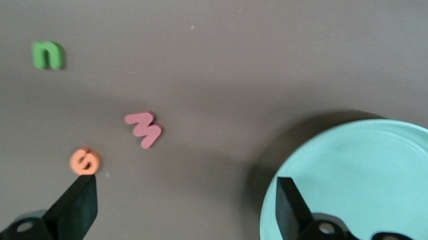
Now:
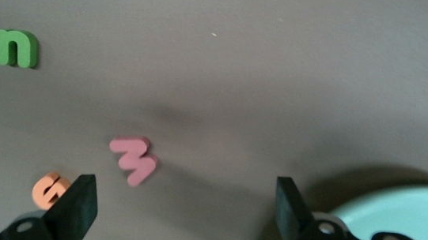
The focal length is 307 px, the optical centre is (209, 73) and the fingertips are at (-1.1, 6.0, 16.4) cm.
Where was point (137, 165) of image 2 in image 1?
[147, 132]
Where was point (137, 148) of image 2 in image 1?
[145, 119]
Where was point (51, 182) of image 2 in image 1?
[84, 153]
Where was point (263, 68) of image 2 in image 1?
[231, 47]
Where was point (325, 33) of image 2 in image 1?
[275, 16]
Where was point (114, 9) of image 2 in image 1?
[116, 17]
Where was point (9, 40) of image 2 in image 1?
[42, 49]
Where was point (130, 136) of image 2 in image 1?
[140, 111]
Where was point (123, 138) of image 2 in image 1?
[134, 113]
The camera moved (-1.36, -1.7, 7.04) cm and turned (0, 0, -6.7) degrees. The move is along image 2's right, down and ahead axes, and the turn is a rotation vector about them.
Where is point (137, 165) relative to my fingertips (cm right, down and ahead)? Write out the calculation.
Match in image 1: (147, 132)
Lens distortion: small
With the camera's turn undone = (147, 132) rotated by (0, 0, 6.7) degrees = (141, 124)
Parallax in y = 124 - 165 = -41 px
Pixels from centre = 124 - 73 = 51 px
Depth = (focal length * move down - pixels from centre * move ahead) / parallax = (307 * (-1.7) - 51 * 7.04) / (-41) = (-521.9 - 359.04) / (-41) = -880.94 / (-41) = 21.5 cm
Right of the camera = (x - centre x) * depth / focal length = (137 - 209) * 21.5 / 307 = -5.0 cm
Down from the camera = (y - centre y) * depth / focal length = (165 - 73) * 21.5 / 307 = 6.4 cm
From the fingertips = (right, down, depth) - fingertips = (-5.0, 6.4, 21.5) - (-1.1, 6.0, 16.4) = (-3.9, 0.4, 5.1) cm
Would closing now pinch that exact spot? no
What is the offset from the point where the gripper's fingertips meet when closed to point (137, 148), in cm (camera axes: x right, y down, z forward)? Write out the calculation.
Match in image 1: (145, 119)
Lens distortion: small
With the camera's turn undone = (145, 119) rotated by (0, 0, 6.7) degrees = (140, 111)
Parallax in y = 111 - 148 = -37 px
Pixels from centre = 111 - 73 = 38 px
Depth = (focal length * move down - pixels from centre * move ahead) / parallax = (307 * (-1.7) - 38 * 7.04) / (-37) = (-521.9 - 267.52) / (-37) = -789.42 / (-37) = 21.3 cm
Right of the camera = (x - centre x) * depth / focal length = (137 - 209) * 21.3 / 307 = -5.0 cm
Down from the camera = (y - centre y) * depth / focal length = (148 - 73) * 21.3 / 307 = 5.2 cm
From the fingertips = (right, down, depth) - fingertips = (-5.0, 5.2, 21.3) - (-1.1, 6.0, 16.4) = (-3.9, -0.8, 4.9) cm
Would closing now pinch that exact spot? no
